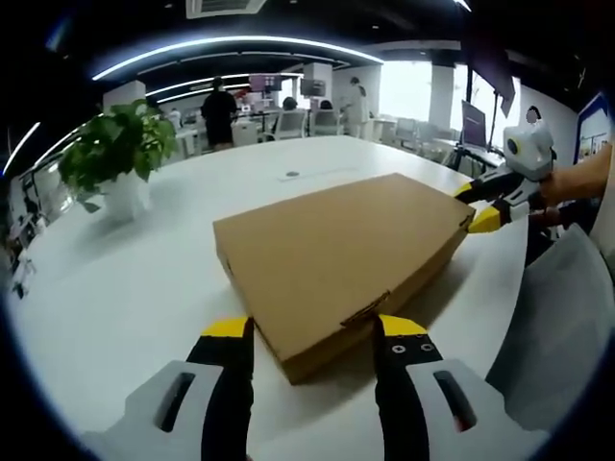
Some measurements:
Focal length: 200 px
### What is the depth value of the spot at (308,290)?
11.6cm

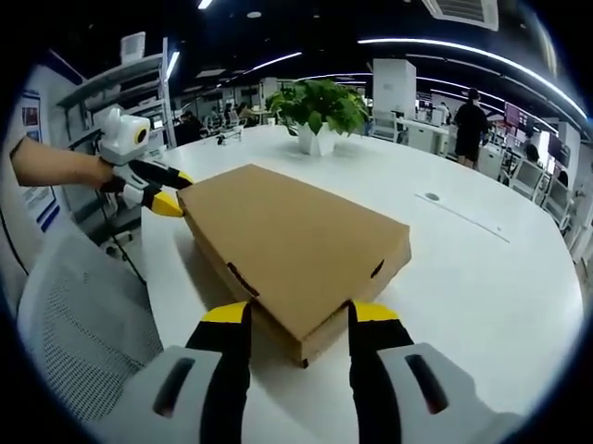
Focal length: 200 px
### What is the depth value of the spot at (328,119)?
56.4cm

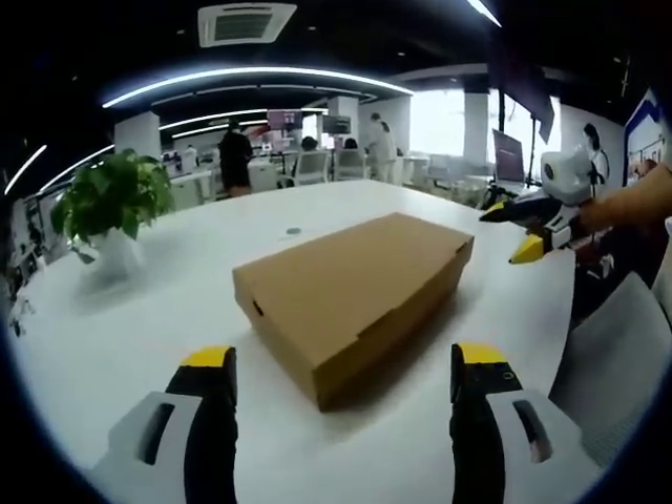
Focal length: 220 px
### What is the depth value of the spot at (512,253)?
44.2cm

